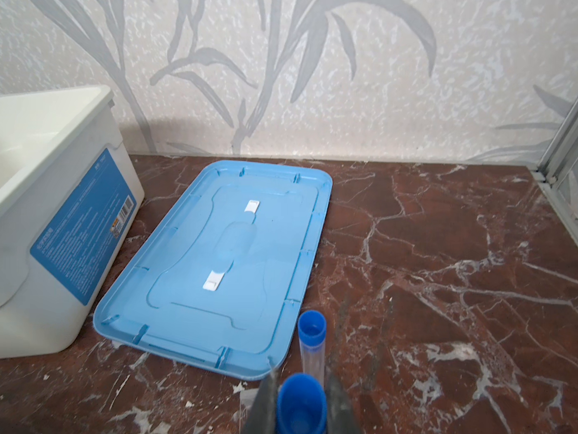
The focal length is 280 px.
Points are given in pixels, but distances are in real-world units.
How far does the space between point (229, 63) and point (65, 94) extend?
0.253m

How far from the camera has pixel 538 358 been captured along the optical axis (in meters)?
0.271

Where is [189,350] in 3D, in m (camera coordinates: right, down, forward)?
(-0.109, 0.139, 0.308)

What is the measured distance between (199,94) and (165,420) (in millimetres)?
506

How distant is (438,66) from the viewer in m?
0.453

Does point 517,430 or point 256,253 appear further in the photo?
point 256,253

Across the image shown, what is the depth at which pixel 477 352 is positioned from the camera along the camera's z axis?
282mm

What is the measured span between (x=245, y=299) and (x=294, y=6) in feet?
1.363

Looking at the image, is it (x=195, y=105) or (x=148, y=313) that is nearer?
(x=148, y=313)

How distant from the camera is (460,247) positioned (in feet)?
1.230

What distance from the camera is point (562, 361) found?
0.880 feet

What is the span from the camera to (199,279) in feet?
1.226

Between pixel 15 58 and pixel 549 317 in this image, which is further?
pixel 15 58

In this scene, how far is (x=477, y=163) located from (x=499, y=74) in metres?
0.148

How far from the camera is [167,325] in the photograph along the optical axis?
0.333 metres

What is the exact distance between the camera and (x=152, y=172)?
57.5 centimetres

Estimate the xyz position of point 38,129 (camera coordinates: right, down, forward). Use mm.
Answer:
(-383, -125, 444)

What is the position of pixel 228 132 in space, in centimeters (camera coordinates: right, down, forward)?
(-12.6, -16.5, 60.1)

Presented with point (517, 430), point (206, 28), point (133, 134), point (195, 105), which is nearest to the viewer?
point (517, 430)

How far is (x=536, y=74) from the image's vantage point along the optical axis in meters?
0.433

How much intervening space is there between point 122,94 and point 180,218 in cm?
32.0

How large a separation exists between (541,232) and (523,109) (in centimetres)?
21.3

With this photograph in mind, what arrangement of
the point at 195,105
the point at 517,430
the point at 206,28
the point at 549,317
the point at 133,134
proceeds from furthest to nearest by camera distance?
the point at 133,134
the point at 195,105
the point at 206,28
the point at 549,317
the point at 517,430
